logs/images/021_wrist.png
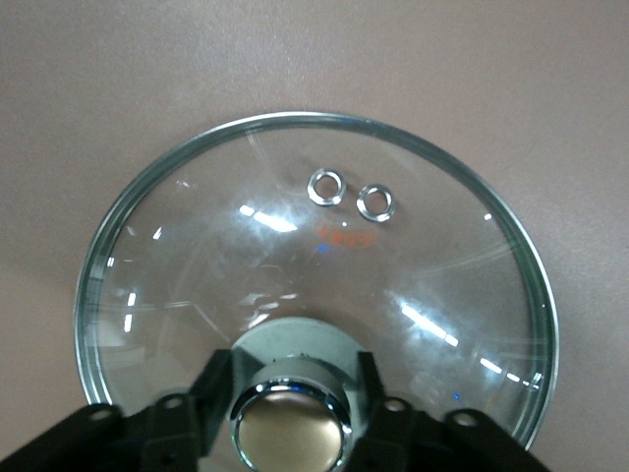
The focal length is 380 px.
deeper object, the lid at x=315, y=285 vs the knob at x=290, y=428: the lid
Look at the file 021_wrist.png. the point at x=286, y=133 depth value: 173 millimeters
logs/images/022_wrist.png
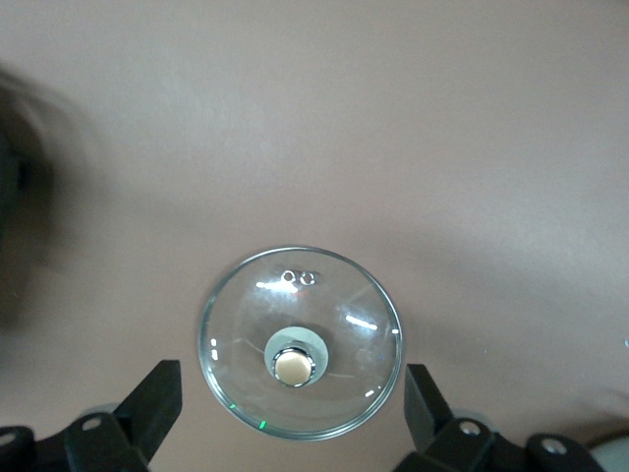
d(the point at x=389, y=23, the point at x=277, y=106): 147 millimeters
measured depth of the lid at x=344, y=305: 445 millimeters
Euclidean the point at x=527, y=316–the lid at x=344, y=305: 213 millimeters
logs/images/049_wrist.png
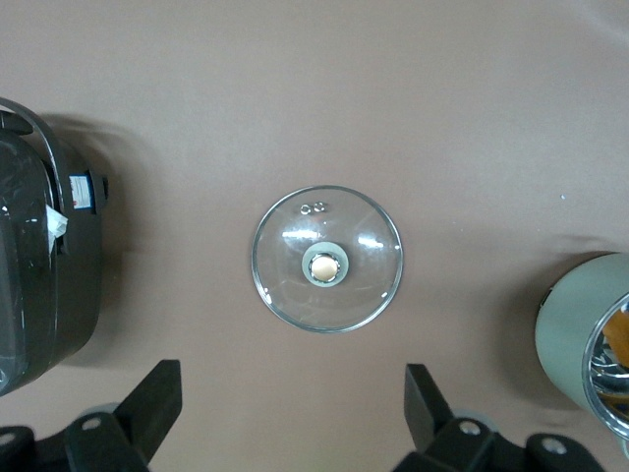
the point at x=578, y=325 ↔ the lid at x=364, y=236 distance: 316 millimeters
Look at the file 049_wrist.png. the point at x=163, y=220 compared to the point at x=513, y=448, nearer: the point at x=513, y=448
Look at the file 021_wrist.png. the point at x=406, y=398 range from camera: 197 millimeters
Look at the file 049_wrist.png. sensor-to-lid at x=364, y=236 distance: 606 millimeters
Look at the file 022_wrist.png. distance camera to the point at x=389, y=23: 399 millimeters
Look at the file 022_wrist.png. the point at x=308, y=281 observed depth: 442 millimeters
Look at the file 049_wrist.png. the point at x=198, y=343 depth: 644 millimeters
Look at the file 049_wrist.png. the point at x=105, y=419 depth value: 106 millimeters
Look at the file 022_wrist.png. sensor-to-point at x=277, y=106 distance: 415 millimeters
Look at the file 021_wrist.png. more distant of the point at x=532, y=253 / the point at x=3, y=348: the point at x=3, y=348
